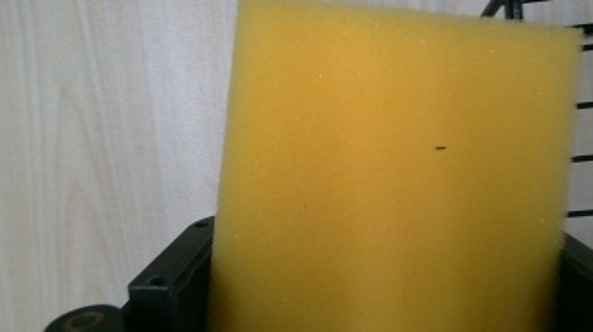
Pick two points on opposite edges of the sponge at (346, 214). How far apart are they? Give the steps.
True size ≈ 6.2 cm
Endpoints: (220, 203), (563, 234)
Apparent size = √((563 − 220)² + (234 − 203)²) = 344 px
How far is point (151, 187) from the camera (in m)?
0.162
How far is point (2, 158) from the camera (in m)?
0.163
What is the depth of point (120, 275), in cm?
16.4
